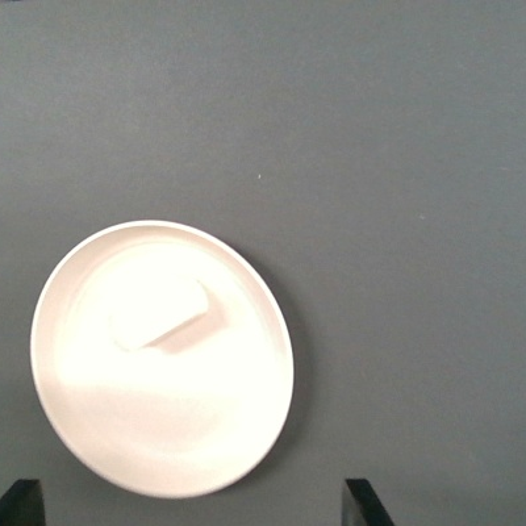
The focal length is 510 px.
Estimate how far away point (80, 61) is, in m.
0.36
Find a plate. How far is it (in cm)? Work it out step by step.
Pixel: (165, 364)
Endpoints: (161, 221), (161, 496)
Size in the image = 496 - 221 = 275 px
True size: about 19.9 cm
Depth = focal length * true size / size in the image = 510 * 19.9 / 275 = 36.9 cm
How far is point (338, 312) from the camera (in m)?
0.34
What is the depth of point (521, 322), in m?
0.31
